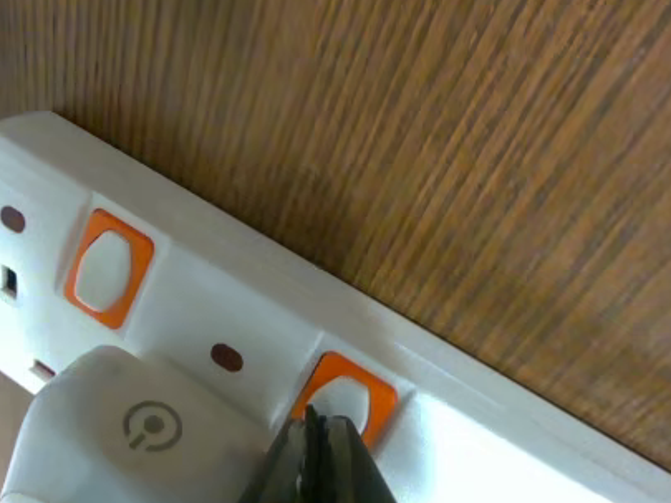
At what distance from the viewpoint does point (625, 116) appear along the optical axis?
83 millimetres

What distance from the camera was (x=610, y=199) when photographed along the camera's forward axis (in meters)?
0.09

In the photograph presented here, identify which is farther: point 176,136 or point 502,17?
point 176,136

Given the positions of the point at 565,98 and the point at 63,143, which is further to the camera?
the point at 63,143

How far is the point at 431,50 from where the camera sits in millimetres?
89

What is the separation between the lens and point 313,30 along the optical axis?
0.10 meters

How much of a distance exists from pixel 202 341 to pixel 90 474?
3.1 centimetres

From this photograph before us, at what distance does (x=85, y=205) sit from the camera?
0.342ft

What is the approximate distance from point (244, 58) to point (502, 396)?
0.08 metres

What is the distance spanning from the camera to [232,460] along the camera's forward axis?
0.290 ft

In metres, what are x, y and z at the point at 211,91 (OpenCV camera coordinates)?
(-0.025, -0.032, 0.108)

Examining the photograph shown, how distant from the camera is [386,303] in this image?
0.372ft

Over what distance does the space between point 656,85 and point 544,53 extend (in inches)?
0.64

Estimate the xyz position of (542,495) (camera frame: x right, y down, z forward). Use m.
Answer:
(0.035, 0.042, 0.093)

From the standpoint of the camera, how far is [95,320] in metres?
0.11

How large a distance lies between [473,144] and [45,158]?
0.276 feet

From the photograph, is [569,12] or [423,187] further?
[423,187]

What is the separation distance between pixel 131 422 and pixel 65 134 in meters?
0.07

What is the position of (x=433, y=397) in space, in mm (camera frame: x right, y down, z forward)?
(17, 26, 96)

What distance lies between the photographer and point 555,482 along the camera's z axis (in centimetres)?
9.3
